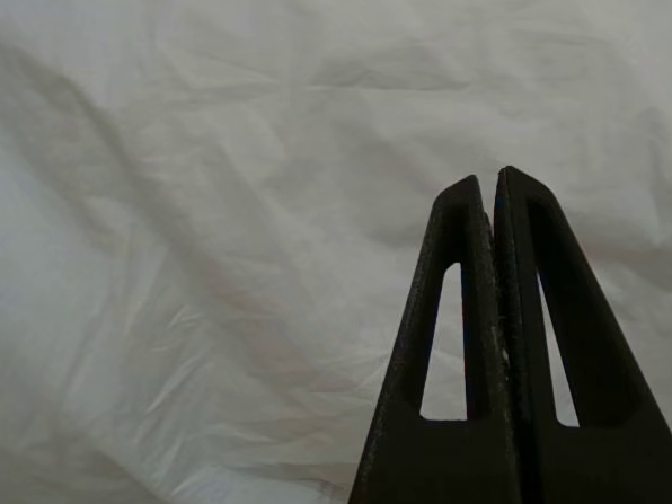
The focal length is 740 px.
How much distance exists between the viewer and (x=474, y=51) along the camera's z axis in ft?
1.335

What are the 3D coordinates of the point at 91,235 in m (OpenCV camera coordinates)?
(-0.150, -0.011, 0.480)

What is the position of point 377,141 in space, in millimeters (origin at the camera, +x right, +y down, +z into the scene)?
(25, -64, 417)

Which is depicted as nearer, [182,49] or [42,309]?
[182,49]

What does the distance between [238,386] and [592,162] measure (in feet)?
0.845

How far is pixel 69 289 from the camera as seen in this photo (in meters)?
0.492

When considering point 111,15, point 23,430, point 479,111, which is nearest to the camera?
point 479,111

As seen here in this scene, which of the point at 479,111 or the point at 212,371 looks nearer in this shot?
the point at 479,111

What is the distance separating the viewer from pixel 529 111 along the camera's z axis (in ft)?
1.302

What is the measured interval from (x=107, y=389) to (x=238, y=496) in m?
0.110

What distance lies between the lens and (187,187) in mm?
450

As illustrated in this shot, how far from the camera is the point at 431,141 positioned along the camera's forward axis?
40.8 cm

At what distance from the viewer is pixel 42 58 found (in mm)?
463

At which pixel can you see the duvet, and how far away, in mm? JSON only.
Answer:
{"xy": [153, 152], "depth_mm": 450}

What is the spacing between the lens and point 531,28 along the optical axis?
40.3cm

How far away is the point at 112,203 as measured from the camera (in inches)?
18.40

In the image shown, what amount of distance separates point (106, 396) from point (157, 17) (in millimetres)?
243

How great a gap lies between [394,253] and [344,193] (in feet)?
0.147
